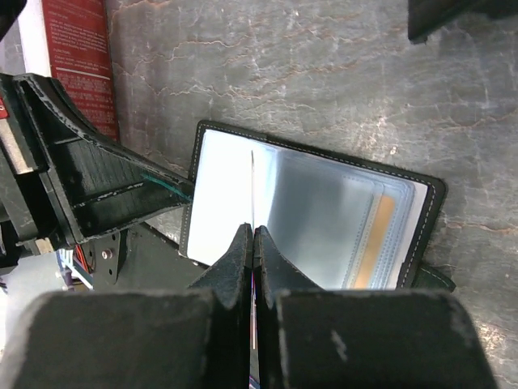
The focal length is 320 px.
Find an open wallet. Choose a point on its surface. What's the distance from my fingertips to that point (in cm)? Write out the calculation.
Where the fingertips would meet: pixel (253, 233), depth ~ 14.9 cm
Open wallet: pixel (429, 203), depth ~ 15.1 cm
Ahead = object depth - fingertip depth = 15.1 - 14.9 = 0.2 cm
Right of the fingertips ~ 8.4 cm
Down from the fingertips ~ -1.4 cm
Straight-line distance = sqrt(ahead**2 + right**2 + down**2) = sqrt(0.2**2 + 8.4**2 + (-1.4)**2) = 8.5 cm
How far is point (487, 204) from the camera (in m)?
0.14
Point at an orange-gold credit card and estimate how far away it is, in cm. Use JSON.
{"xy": [375, 244], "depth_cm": 16.9}
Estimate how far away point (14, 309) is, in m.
0.55
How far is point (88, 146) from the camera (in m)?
0.19
